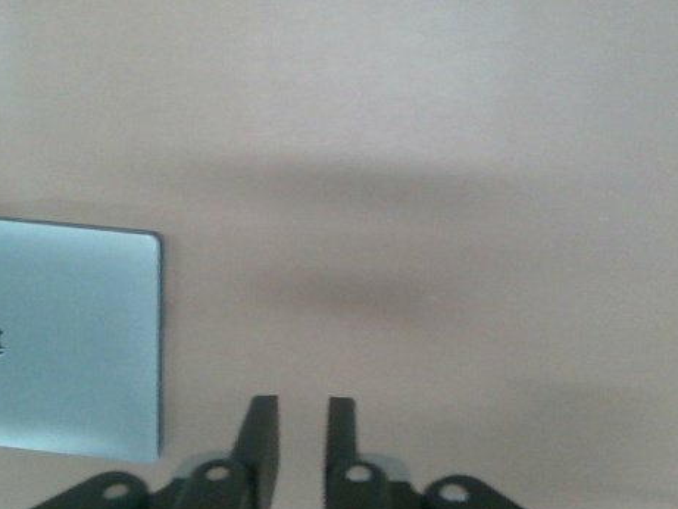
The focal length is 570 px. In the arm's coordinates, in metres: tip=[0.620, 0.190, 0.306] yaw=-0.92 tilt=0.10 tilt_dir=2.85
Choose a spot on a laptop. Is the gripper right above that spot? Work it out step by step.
Laptop: at (13, 330)
Spot straight below the gripper: (355, 235)
Offset right in the picture: about -0.296 m
Offset up in the picture: about -0.084 m
Picture right, in the arm's axes = (cos(yaw), sin(yaw)) = (cos(-0.92), sin(-0.92)) = (0.606, -0.796)
Picture up, in the arm's axes = (-sin(yaw), cos(yaw)) = (0.796, 0.606)
Move = offset right * picture right + offset up * picture up = -0.296 * (0.606, -0.796) + (-0.084) * (0.796, 0.606) = (-0.246, 0.185) m
Target = tip + move = (0.620, 0.190) + (-0.246, 0.185) = (0.374, 0.375) m
Length of the move = sqrt((-0.246)^2 + 0.185^2) = 0.308 m
Lined up (within 0.02 m)? 0.308 >= 0.02, so no
